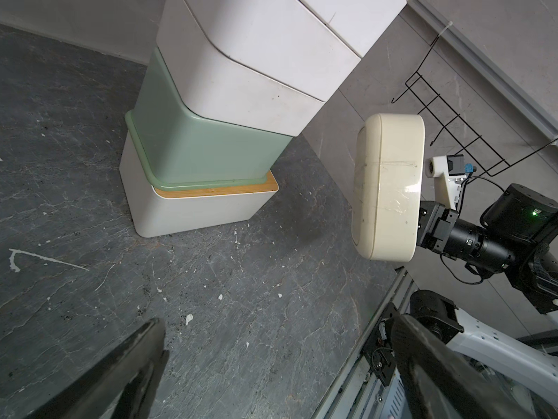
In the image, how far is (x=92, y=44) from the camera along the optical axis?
46.6 centimetres

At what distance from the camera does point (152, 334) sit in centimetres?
8.7

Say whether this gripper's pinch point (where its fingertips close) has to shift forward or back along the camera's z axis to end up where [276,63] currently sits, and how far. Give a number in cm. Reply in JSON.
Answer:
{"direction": "forward", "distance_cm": 11.2}

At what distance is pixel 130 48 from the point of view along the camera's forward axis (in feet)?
1.669

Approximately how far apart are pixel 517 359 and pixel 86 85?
0.855m

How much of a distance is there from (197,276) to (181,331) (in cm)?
6.9

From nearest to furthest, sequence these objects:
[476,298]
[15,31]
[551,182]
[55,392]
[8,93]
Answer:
[55,392]
[8,93]
[15,31]
[551,182]
[476,298]

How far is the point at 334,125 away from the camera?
2.798 ft

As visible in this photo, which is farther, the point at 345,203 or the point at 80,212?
the point at 345,203

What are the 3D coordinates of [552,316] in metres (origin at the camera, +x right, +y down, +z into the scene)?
(0.401, 0.147, 0.346)

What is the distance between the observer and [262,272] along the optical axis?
417 mm

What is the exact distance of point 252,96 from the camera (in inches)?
9.02

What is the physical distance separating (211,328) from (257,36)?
31.5 centimetres

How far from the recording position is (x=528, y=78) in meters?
0.539

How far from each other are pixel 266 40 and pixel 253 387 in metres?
0.366

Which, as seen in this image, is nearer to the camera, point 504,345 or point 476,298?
point 504,345

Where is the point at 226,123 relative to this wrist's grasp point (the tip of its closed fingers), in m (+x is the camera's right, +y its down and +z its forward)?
(-0.056, -0.132, 0.144)

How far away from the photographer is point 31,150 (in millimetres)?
295

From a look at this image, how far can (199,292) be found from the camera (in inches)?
13.04

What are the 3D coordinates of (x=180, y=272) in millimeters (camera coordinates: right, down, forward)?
(-136, 81, 330)

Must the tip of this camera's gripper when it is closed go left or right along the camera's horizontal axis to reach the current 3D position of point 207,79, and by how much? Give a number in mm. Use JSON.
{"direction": "left", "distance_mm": 62}

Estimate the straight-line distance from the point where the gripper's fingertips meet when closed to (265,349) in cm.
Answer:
28.9

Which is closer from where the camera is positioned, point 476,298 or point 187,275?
point 187,275

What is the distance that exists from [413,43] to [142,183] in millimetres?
798

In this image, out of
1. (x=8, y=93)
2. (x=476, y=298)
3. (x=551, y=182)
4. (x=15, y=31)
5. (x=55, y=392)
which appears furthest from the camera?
(x=476, y=298)

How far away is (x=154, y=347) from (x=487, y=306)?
2.921 ft

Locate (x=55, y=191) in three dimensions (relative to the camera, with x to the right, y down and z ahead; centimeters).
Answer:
(-27.4, -2.1, 28.8)
